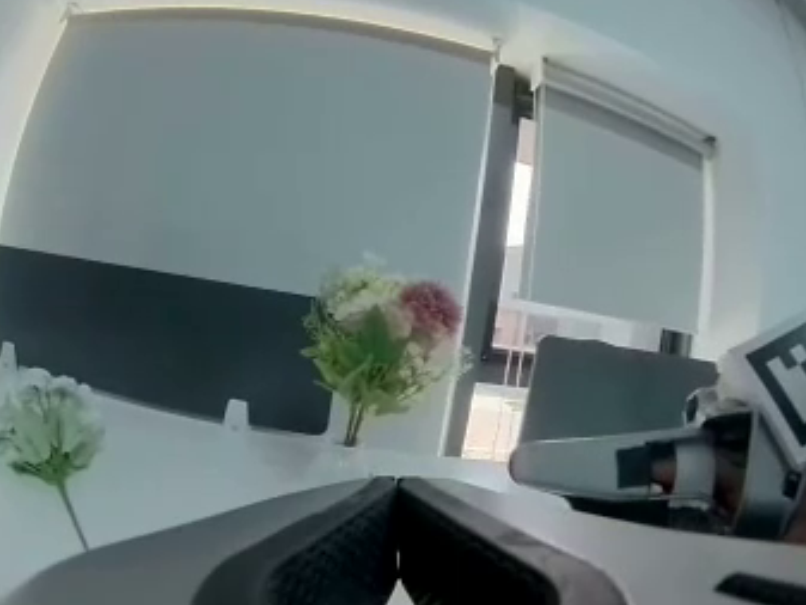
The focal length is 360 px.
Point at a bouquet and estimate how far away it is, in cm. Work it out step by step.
Pixel: (379, 340)
Endpoints: (318, 377), (447, 290)
Size in pixels = √((447 - 318)² + (377 - 290)²) = 156 px
Physical size ≈ 15.1 cm
Depth = focal length × physical size / size in pixels = 360 × 15.1 / 156 = 34.8 cm
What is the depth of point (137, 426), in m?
0.50
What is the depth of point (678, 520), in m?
0.14
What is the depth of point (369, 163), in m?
0.78
